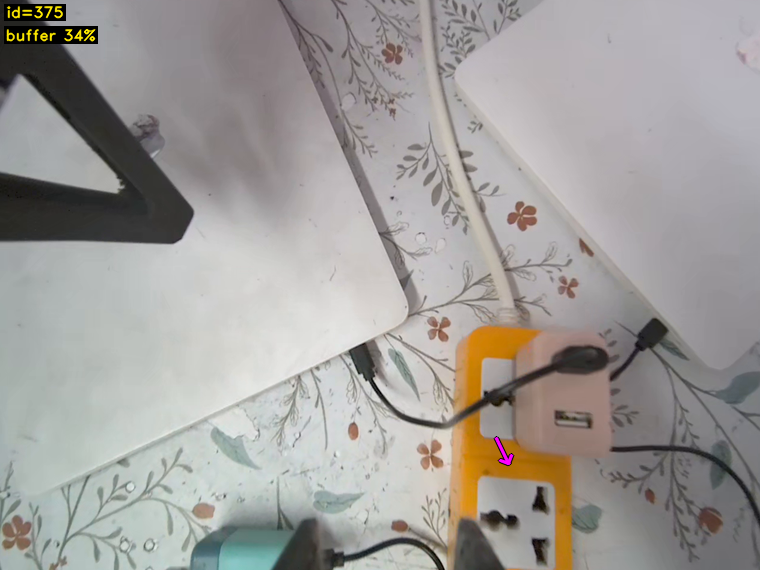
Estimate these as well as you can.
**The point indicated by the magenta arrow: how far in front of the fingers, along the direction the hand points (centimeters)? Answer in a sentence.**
The point indicated by the magenta arrow is 7.2 centimetres ahead.

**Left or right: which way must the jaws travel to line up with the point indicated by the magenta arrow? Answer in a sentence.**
For the point indicated by the magenta arrow, it's right.

